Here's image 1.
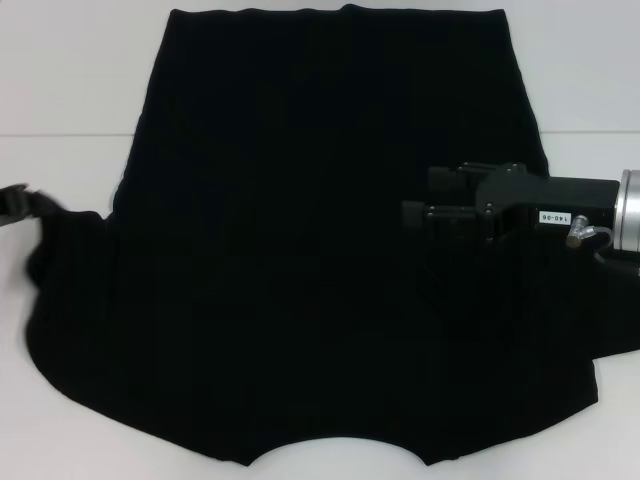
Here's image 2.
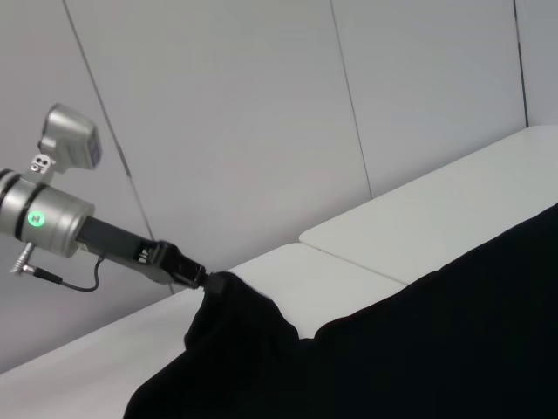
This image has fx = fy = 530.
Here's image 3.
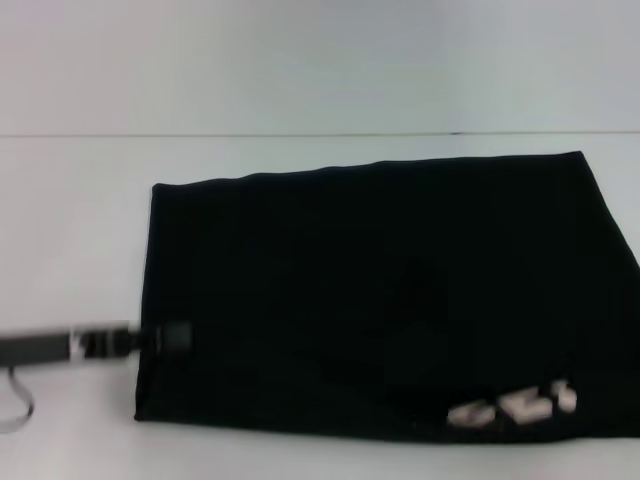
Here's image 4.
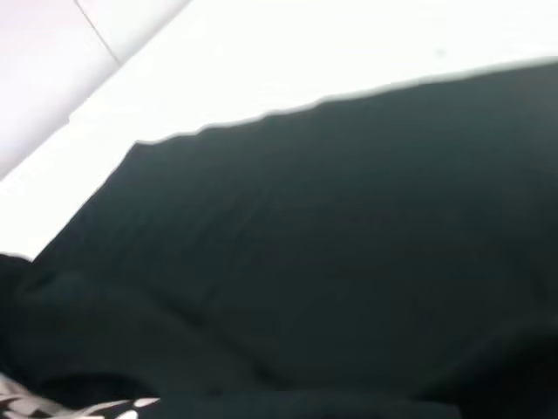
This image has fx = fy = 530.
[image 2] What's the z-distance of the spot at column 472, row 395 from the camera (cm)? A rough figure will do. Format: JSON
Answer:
{"value_cm": 42}
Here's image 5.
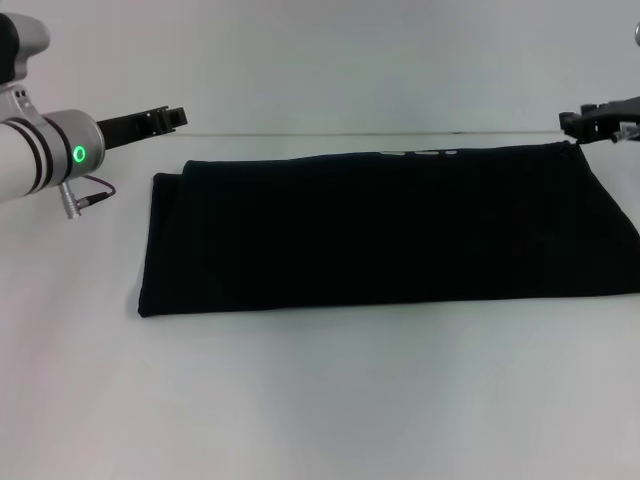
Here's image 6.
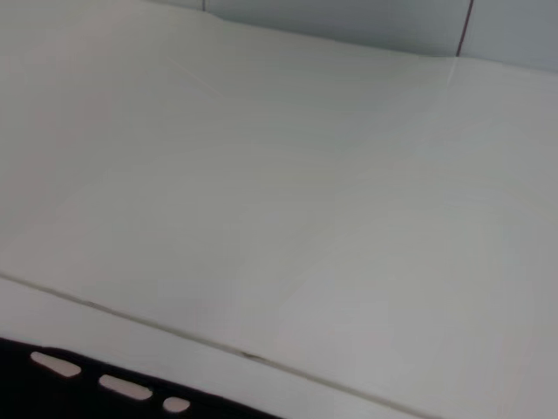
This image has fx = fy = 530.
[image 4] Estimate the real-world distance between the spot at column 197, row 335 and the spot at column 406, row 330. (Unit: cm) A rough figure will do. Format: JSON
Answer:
{"value_cm": 15}
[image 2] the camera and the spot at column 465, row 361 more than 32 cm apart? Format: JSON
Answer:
{"value": true}
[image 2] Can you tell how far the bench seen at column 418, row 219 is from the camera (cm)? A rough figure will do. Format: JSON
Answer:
{"value_cm": 78}
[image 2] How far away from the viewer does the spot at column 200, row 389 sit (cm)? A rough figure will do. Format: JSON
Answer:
{"value_cm": 51}
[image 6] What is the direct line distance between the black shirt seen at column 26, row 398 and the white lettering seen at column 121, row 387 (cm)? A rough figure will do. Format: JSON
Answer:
{"value_cm": 5}
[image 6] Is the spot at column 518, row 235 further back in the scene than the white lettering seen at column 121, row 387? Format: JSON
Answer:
{"value": true}
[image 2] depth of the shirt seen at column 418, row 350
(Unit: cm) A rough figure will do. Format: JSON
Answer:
{"value_cm": 49}
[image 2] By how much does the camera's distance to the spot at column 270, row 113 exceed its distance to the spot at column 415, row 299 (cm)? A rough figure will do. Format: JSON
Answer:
{"value_cm": 26}
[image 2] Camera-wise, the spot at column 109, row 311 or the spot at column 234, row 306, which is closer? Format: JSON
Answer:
{"value": "spot at column 234, row 306"}
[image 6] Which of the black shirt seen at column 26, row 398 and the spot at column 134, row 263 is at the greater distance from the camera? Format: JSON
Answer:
{"value": "spot at column 134, row 263"}
